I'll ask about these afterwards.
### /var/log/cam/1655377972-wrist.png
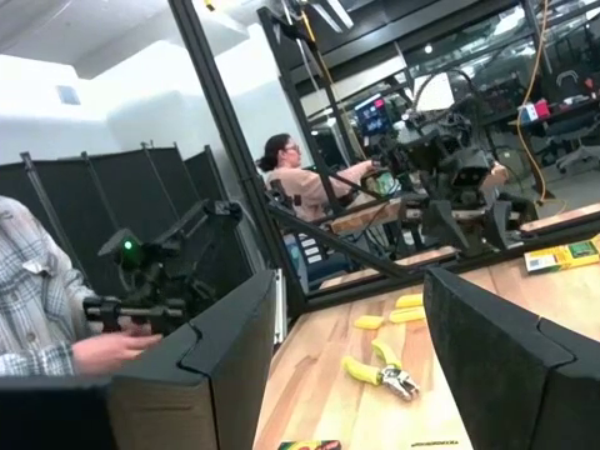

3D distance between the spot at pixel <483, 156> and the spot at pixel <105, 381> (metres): 0.59
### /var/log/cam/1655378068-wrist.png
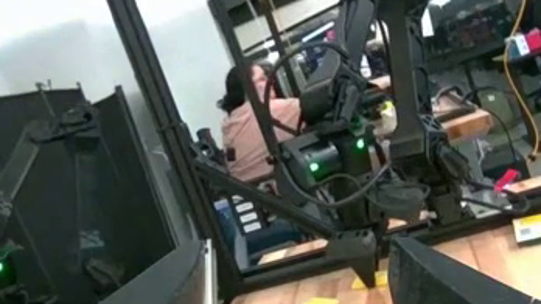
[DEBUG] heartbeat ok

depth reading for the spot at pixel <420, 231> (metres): 0.75
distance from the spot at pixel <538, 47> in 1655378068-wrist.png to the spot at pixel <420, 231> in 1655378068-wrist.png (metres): 3.42
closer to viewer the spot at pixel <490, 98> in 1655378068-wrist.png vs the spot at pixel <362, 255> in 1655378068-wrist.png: spot at pixel <362, 255> in 1655378068-wrist.png
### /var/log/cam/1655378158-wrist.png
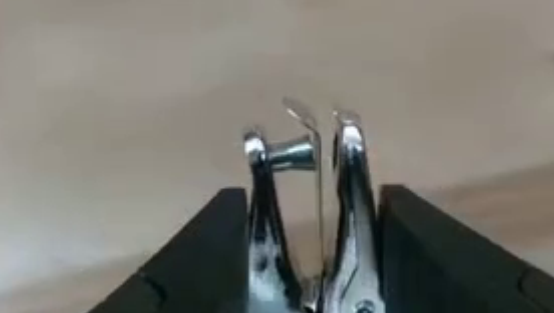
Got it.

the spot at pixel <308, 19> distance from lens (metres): 0.14
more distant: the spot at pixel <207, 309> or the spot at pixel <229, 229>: spot at pixel <229, 229>
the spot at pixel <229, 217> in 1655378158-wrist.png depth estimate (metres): 0.09
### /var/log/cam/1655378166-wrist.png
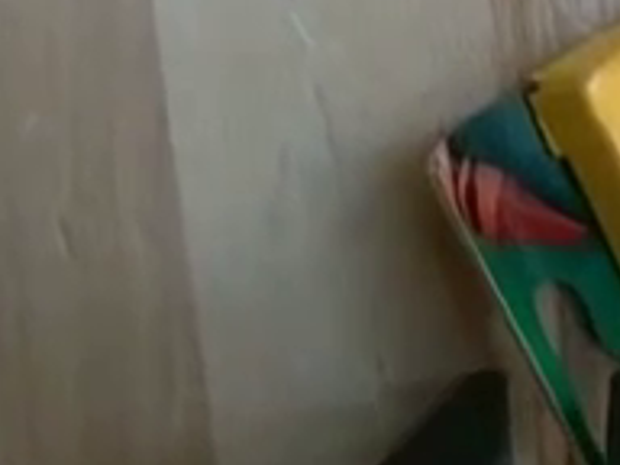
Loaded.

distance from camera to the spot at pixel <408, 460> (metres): 0.08
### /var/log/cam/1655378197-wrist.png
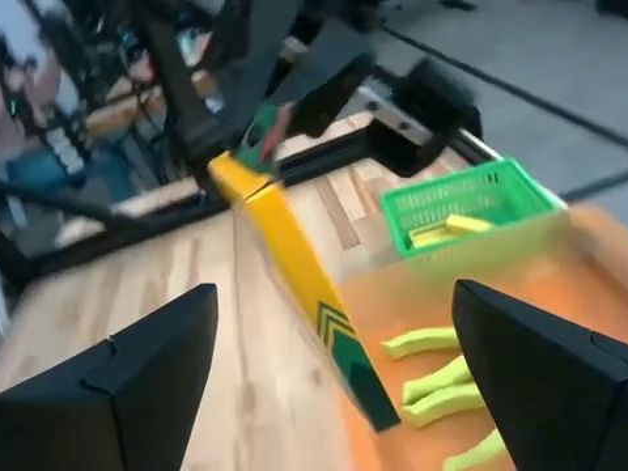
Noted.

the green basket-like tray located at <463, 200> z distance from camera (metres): 0.50
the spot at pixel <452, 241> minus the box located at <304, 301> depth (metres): 0.27
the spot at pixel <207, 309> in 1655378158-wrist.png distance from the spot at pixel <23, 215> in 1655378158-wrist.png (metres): 0.12
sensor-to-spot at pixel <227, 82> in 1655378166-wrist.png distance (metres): 0.10
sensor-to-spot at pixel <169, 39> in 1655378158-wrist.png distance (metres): 0.15
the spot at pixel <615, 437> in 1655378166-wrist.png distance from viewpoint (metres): 0.10
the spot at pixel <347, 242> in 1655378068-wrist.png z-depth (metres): 0.62
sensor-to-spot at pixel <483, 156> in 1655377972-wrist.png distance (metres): 0.55
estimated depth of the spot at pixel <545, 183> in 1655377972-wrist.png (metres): 3.74
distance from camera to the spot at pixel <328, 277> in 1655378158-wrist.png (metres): 0.11
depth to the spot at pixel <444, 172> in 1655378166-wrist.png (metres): 0.10
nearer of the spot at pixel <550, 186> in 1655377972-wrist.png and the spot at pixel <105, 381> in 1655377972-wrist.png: spot at pixel <105, 381> in 1655377972-wrist.png
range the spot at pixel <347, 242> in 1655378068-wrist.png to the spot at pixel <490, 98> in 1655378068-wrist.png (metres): 3.67
